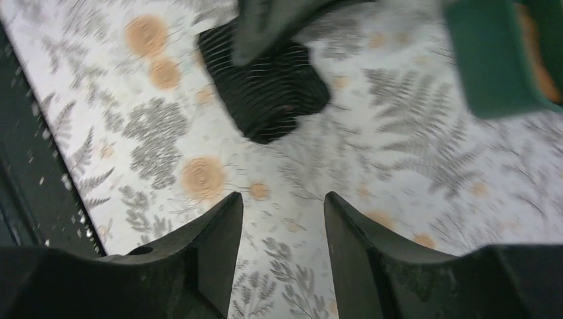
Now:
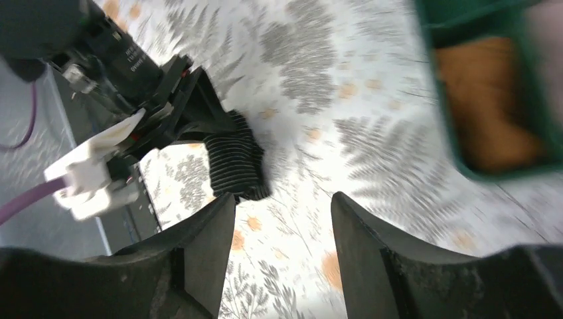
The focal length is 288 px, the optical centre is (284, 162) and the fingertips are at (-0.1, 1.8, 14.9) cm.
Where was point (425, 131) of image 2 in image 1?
[447, 87]
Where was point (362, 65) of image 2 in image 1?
[392, 17]
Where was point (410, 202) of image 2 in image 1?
[436, 154]
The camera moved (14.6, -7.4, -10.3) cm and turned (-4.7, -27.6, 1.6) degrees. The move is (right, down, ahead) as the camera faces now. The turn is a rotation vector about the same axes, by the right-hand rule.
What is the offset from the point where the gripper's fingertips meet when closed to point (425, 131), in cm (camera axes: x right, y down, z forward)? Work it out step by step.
Same point in image 1: (447, 87)
Lens distortion: small
Corrected for the turn = (447, 87) rotated by (4.7, 27.6, -1.6) degrees = (739, -5)
Shift in x = 739 - 425 = 314 px
Pixels from centre = 739 - 284 = 455 px
Depth = (focal length * move right - pixels from centre * move ahead) / shift = (288 * 14.6 - 455 * (-10.3)) / 314 = (4204.8 - (-4686.5)) / 314 = 8891.3 / 314 = 28.3 cm
Right of the camera ~ 14.0 cm
Down from the camera ~ -3.1 cm
Offset = (right, down, depth) - fingertips = (14.0, -3.1, 28.3) - (-0.1, 1.8, 14.9) = (14.1, -4.9, 13.4) cm
Between the fingers? no
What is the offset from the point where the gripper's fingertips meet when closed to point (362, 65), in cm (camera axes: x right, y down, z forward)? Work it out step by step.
Same point in image 1: (392, 17)
Lens distortion: small
Corrected for the turn = (392, 17) rotated by (4.7, 27.6, -1.6) degrees = (614, -91)
Shift in x = 614 - 362 = 252 px
Pixels from centre = 614 - 284 = 330 px
Depth = (focal length * move right - pixels from centre * move ahead) / shift = (288 * 14.6 - 330 * (-10.3)) / 252 = (4204.8 - (-3399)) / 252 = 7603.8 / 252 = 30.2 cm
Right of the camera ~ 8.3 cm
Down from the camera ~ -10.3 cm
Offset = (right, down, depth) - fingertips = (8.3, -10.3, 30.2) - (-0.1, 1.8, 14.9) = (8.4, -12.1, 15.3) cm
Between the fingers? no
